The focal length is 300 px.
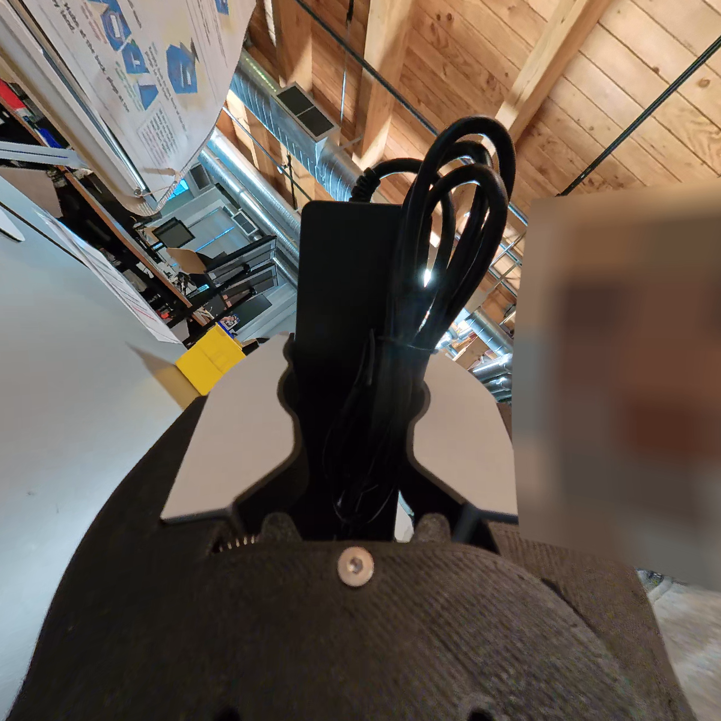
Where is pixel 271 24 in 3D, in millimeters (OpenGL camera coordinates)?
(-1017, 3829, -3448)

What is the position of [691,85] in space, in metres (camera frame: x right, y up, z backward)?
(1.763, 1.465, -1.611)

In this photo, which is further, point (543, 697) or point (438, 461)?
point (438, 461)

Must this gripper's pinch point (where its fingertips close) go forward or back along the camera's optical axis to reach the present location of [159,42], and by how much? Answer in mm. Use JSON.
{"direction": "forward", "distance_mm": 199}

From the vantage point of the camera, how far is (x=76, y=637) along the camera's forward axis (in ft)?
0.150

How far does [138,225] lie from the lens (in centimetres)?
389.0

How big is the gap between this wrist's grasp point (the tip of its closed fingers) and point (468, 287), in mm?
69

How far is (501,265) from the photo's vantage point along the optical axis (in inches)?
130.30

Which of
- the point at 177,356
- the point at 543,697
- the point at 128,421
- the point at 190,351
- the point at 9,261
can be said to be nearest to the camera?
the point at 543,697

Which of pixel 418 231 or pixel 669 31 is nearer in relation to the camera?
pixel 418 231

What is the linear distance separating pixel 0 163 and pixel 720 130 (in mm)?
5644

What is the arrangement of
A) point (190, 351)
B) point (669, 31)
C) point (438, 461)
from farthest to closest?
1. point (669, 31)
2. point (190, 351)
3. point (438, 461)

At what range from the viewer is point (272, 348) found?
0.115 m

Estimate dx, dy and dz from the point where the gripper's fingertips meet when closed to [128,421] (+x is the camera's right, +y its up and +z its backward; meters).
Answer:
(-0.197, -0.061, -0.114)

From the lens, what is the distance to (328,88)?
11.514ft

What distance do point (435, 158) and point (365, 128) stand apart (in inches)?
143.63

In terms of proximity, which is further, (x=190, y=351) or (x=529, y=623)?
(x=190, y=351)

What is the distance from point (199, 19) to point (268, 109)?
3592 millimetres

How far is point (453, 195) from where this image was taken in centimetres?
269.0

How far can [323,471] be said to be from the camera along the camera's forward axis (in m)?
0.117

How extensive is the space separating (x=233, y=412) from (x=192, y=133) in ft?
1.786

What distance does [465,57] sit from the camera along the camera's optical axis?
90.57 inches

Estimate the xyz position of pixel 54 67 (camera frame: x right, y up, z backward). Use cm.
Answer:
(-26.9, 25.8, -26.6)

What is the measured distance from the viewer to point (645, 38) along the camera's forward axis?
162.4 centimetres

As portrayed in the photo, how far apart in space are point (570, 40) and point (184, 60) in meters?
2.320

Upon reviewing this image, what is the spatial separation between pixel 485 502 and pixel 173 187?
586 millimetres

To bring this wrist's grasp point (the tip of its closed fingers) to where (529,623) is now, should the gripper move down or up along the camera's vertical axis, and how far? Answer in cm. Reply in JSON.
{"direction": "down", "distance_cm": 4.7}
